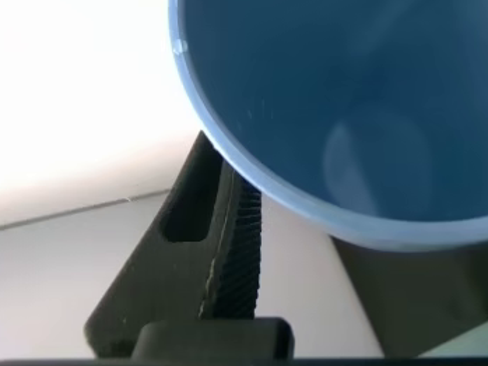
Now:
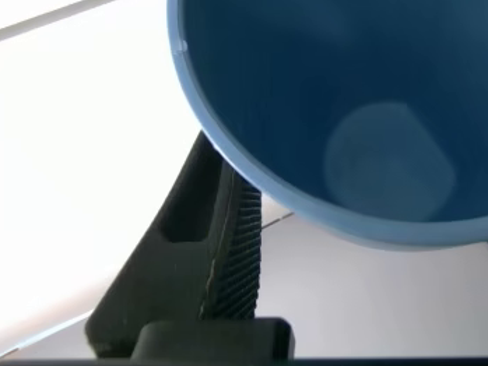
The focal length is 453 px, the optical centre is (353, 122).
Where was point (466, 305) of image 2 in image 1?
[308, 324]
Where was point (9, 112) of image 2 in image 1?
out of view
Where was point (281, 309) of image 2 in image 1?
hidden
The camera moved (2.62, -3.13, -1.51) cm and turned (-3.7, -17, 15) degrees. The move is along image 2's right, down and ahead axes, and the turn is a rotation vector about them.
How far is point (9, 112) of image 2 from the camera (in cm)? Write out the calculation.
Same point in image 1: out of view, so can't triangulate
Depth ≈ 48.6 cm
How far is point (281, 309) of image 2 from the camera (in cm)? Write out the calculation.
Same point in image 1: hidden, so can't triangulate
Depth ≈ 58.3 cm
